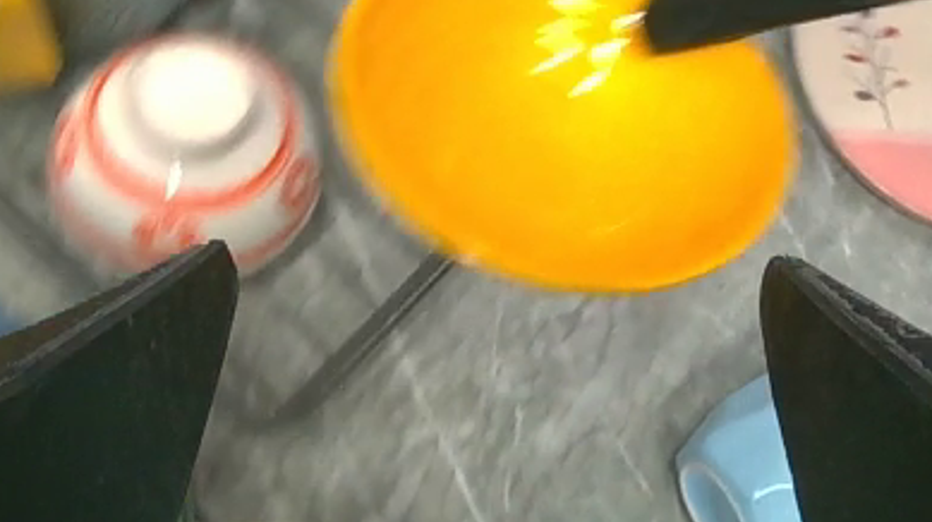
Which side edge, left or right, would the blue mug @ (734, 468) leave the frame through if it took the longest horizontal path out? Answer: left
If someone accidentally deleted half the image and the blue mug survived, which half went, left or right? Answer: left
